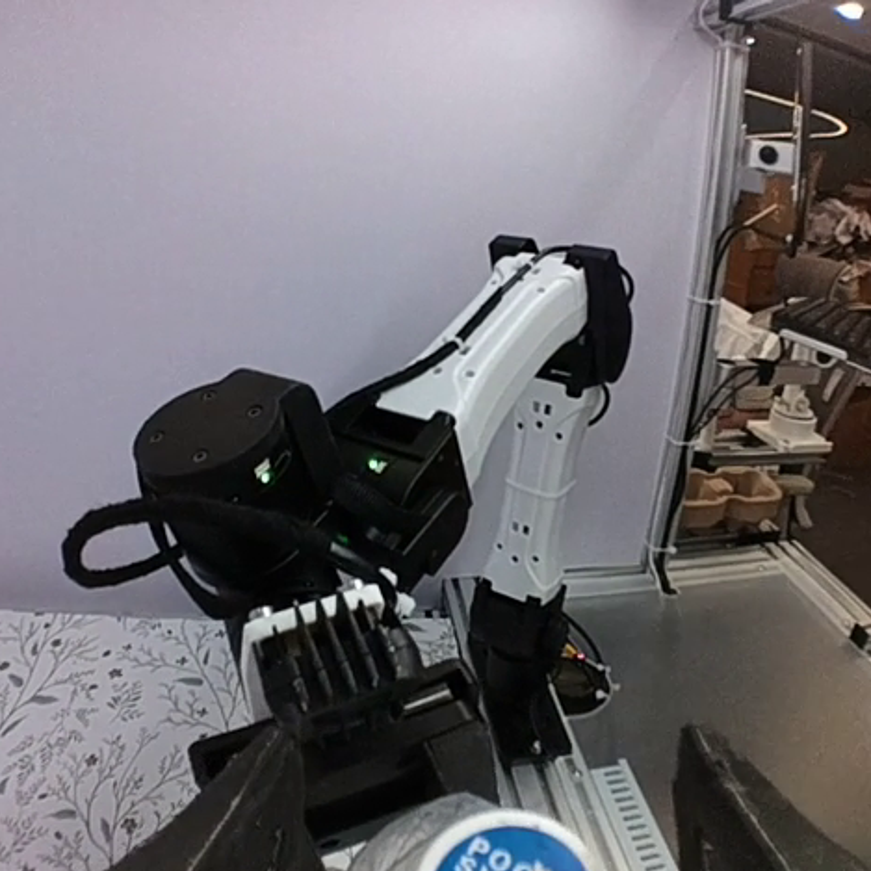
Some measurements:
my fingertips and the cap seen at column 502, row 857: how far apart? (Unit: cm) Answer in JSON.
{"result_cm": 1.8}
